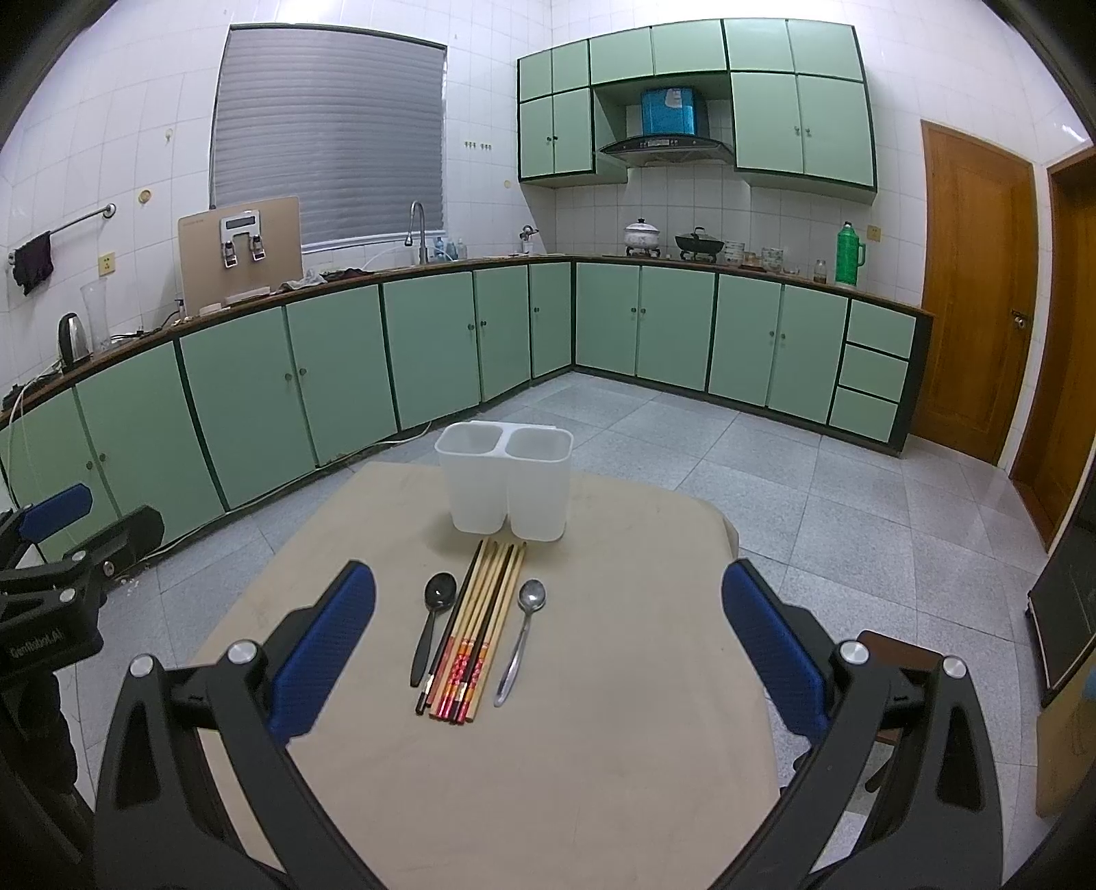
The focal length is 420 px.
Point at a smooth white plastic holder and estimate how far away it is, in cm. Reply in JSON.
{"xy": [500, 467], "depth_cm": 45.4}
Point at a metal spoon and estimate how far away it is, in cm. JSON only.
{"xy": [531, 598], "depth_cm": 41.6}
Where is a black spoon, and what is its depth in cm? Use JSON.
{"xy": [439, 594], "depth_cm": 41.1}
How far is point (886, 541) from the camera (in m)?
1.145
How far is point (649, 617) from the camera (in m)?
0.394
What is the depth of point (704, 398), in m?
2.325
